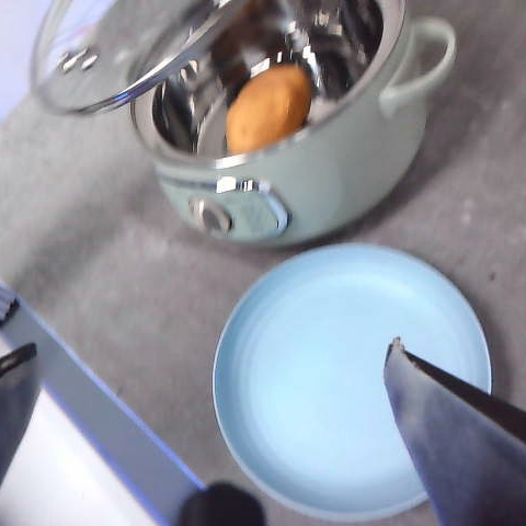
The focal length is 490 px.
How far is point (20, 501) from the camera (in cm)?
45.4
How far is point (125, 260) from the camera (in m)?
0.548
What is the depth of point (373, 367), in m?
0.372
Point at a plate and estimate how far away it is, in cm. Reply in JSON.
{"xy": [349, 374], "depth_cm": 37.7}
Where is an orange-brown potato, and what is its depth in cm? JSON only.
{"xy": [269, 106], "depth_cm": 41.5}
